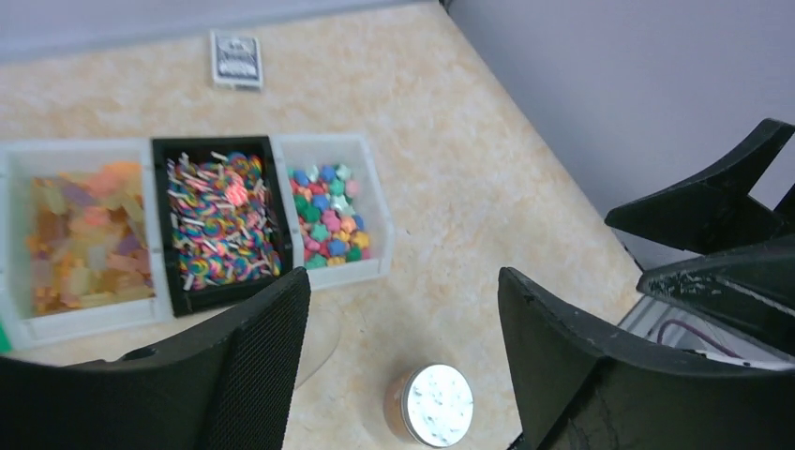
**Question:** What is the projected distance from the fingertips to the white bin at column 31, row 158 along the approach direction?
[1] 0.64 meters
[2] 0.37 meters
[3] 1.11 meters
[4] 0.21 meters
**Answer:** 4

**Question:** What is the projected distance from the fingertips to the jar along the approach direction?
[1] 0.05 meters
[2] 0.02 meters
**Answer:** 1

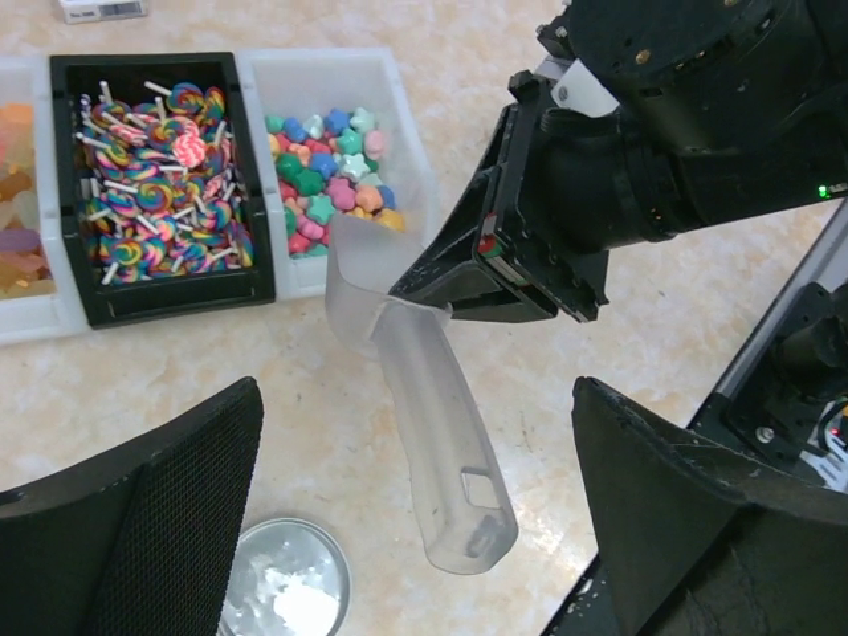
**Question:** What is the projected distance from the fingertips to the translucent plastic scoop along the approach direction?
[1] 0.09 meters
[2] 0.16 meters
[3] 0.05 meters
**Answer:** 1

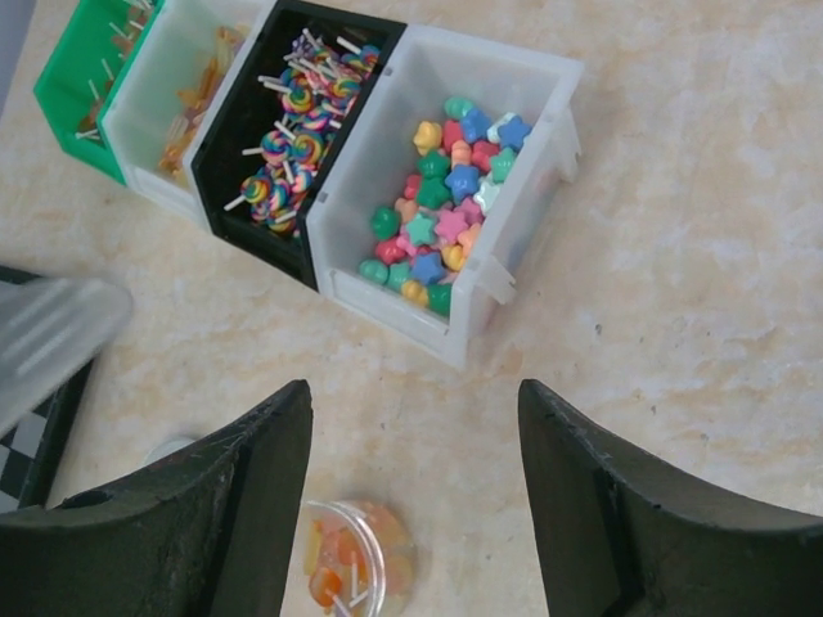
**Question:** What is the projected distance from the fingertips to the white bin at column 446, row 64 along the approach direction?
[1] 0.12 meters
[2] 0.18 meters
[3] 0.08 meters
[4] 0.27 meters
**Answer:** 4

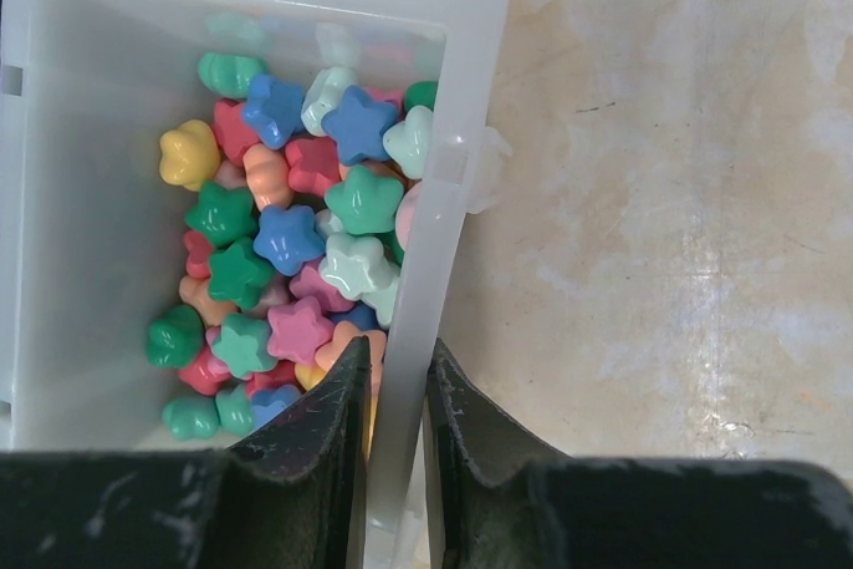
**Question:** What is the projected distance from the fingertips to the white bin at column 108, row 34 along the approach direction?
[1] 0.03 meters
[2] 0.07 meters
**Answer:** 2

